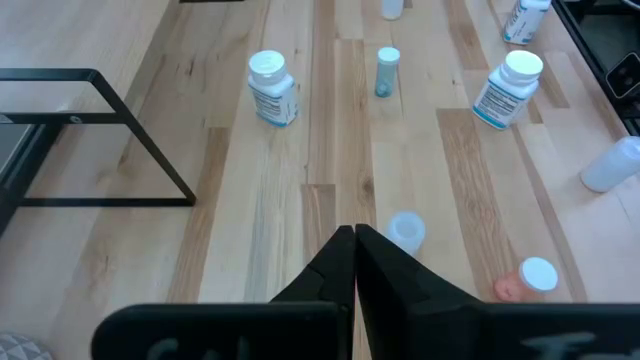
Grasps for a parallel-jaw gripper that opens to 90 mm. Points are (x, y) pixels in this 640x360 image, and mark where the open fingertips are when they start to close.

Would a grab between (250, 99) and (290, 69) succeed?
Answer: Yes

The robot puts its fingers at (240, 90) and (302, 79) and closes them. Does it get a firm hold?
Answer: Yes

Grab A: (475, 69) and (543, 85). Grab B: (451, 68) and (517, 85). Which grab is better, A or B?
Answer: A

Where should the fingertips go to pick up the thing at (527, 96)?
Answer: [[490, 68], [533, 105]]

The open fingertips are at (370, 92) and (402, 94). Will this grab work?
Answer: No

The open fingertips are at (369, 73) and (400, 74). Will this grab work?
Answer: Yes

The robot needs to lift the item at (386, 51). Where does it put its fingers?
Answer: [[367, 72], [403, 77]]

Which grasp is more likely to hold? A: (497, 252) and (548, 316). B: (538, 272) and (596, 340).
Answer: A

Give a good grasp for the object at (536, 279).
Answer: [[504, 257], [540, 310]]

